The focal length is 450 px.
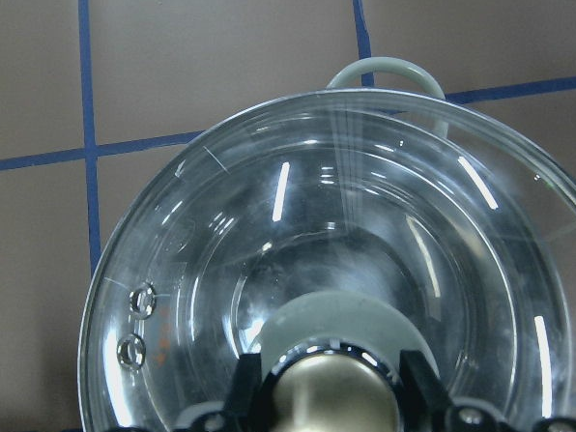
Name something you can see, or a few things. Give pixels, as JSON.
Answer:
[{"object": "round glass lid", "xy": [352, 244]}]

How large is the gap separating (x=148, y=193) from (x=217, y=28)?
0.704ft

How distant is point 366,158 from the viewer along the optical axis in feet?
0.820

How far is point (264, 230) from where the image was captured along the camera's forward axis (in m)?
0.272

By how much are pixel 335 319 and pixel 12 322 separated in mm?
345

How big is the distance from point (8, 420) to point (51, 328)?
8.6 centimetres

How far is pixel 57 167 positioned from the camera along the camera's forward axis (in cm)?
39.6

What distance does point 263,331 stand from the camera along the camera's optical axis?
0.550ft

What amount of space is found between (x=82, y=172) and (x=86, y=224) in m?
0.046

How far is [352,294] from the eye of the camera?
6.72 inches

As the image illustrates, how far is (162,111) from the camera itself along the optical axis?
0.386 meters

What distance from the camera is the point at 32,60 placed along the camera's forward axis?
0.408m

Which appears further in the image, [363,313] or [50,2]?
[50,2]

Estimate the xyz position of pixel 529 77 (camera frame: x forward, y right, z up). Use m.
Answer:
(0.343, 0.189, 0.108)

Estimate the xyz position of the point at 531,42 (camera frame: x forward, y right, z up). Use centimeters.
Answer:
(34.5, 19.1, 13.7)

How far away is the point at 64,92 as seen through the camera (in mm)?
401

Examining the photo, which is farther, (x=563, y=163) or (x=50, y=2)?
(x=50, y=2)

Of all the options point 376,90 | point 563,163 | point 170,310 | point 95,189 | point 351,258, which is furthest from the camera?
point 95,189
